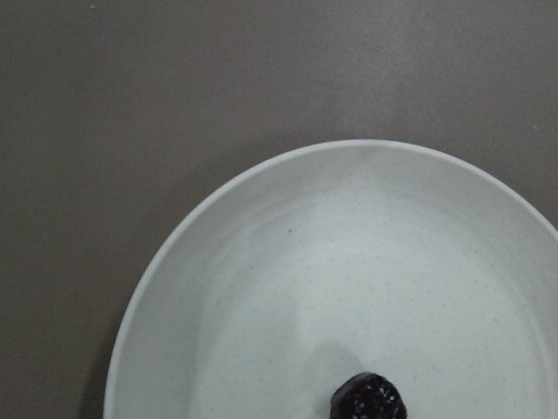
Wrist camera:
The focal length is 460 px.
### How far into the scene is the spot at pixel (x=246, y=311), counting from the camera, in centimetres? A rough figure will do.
About 19 centimetres from the camera.

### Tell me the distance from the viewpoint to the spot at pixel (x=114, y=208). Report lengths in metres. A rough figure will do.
0.19 metres, roughly.

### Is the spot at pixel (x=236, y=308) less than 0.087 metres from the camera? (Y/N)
N

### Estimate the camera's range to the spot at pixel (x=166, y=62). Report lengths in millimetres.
214 millimetres, roughly.

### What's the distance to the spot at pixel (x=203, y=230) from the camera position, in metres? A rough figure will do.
The depth is 0.18 metres.

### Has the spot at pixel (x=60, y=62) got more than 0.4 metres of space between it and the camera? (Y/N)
N

